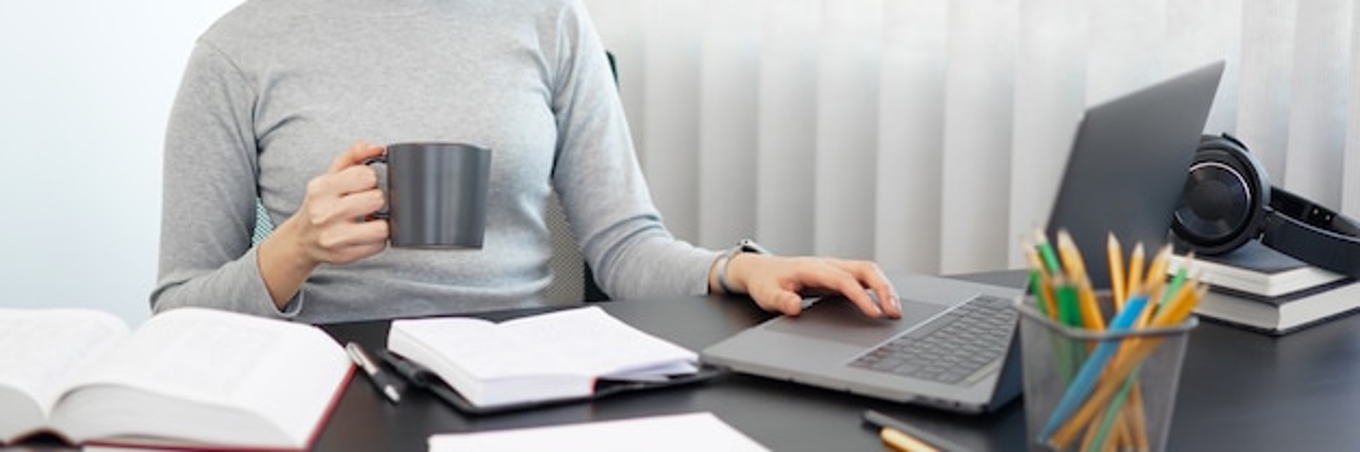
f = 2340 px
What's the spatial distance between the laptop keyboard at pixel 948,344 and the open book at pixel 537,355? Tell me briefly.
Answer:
approx 1.1 feet
